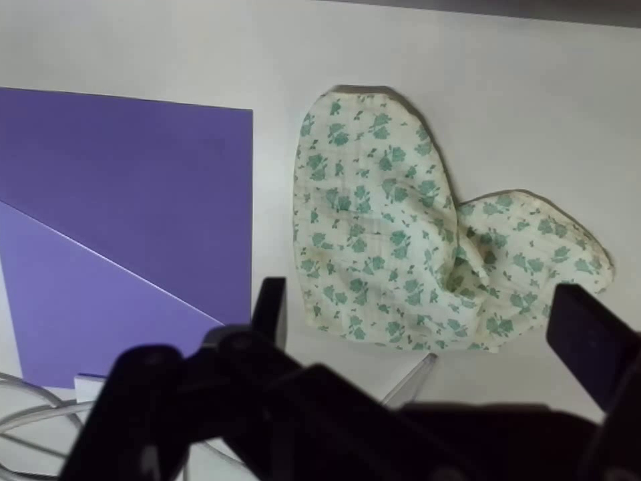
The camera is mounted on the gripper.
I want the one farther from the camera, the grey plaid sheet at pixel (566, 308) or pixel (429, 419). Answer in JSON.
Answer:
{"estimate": null}
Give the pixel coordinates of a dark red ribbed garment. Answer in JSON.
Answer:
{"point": null}
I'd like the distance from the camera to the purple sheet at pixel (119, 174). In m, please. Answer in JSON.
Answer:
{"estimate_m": 0.467}
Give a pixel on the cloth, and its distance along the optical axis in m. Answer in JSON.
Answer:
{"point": [376, 220], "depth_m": 0.456}
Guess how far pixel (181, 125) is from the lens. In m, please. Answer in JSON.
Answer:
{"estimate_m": 0.446}
